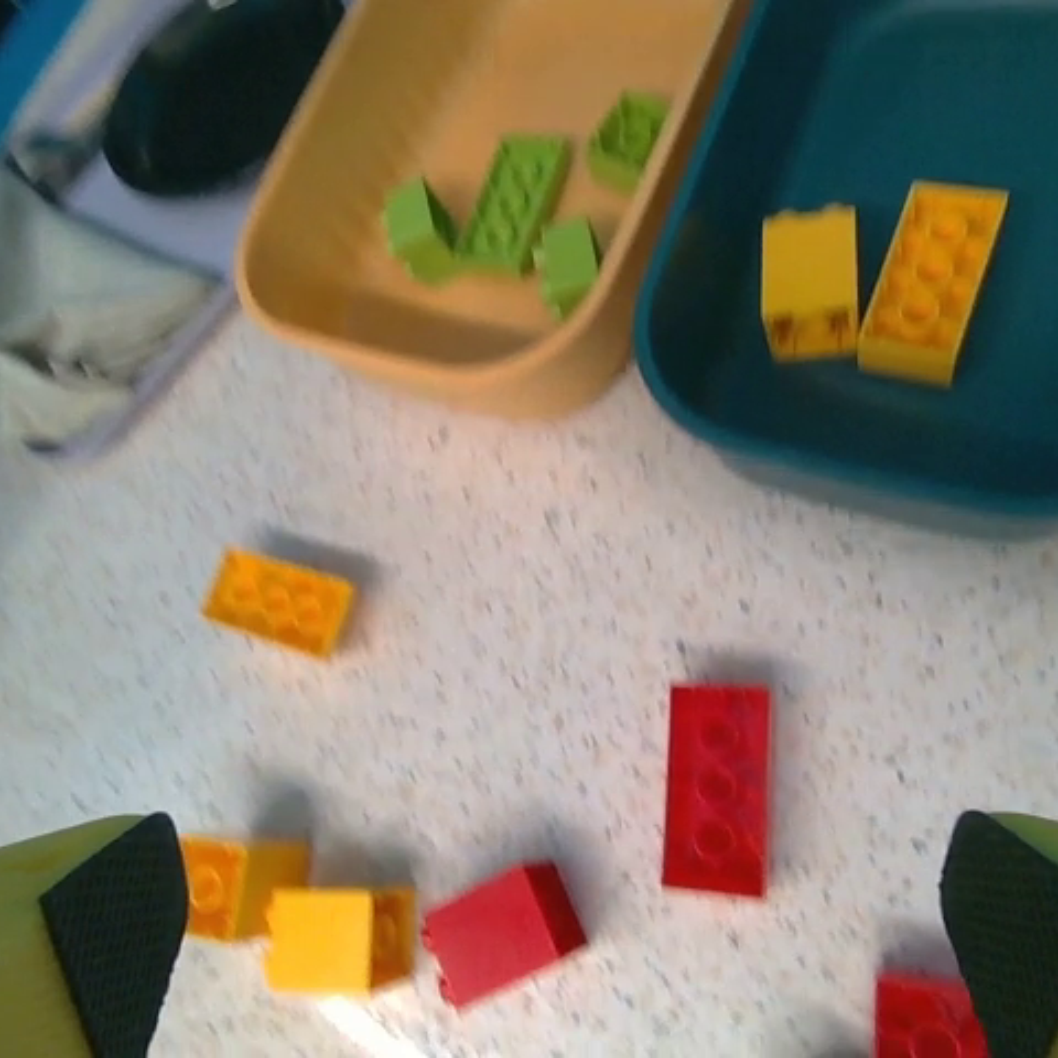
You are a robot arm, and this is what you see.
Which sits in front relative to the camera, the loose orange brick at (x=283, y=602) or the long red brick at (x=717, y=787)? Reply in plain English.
It looks like the long red brick is nearer.
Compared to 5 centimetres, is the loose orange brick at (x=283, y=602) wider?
no
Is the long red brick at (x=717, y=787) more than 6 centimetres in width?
no
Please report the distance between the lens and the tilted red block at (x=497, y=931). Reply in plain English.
Roughly 26.7 centimetres from the viewpoint.
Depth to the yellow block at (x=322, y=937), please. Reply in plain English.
It's about 28.3 centimetres away.
